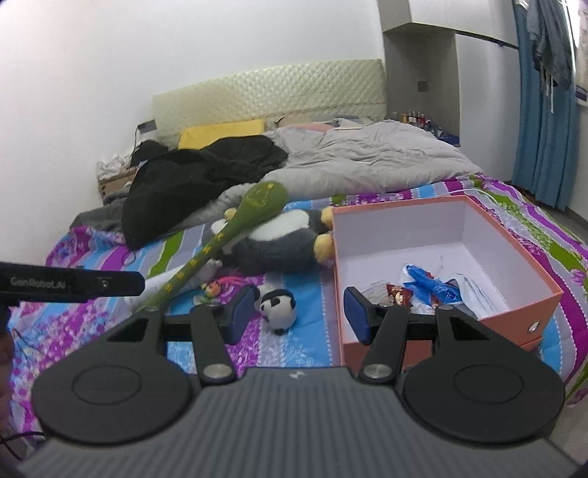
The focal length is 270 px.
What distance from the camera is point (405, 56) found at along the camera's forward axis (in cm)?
173.9

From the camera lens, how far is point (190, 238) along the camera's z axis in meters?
0.72

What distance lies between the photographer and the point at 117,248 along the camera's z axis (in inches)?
28.79

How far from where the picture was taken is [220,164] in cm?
83.1

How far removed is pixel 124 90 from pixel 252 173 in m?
1.83

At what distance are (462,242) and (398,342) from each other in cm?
59.0

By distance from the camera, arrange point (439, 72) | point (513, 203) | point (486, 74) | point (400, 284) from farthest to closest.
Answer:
1. point (439, 72)
2. point (486, 74)
3. point (513, 203)
4. point (400, 284)

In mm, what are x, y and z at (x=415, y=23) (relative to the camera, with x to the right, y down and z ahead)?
(743, -1297, 1263)

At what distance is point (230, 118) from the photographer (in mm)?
1872

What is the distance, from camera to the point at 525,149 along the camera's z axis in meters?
1.64

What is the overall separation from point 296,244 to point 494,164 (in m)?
2.13

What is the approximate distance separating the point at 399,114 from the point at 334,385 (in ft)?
7.43

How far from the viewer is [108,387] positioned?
4.2cm

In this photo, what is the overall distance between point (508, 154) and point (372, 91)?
1287 millimetres

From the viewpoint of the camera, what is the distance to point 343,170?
2.635 ft

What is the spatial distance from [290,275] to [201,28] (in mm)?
2058

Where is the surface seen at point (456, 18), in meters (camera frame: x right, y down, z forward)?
(1.068, -1.411, 1.203)

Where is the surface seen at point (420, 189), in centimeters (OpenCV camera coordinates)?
(37.3, -11.4, 77.6)

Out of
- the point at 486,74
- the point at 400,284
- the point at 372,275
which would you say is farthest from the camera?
the point at 486,74

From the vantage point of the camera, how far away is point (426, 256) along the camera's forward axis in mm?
535

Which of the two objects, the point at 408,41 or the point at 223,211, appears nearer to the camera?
the point at 223,211

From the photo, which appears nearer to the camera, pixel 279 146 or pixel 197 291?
pixel 197 291

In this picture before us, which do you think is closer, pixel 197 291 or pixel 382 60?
pixel 197 291
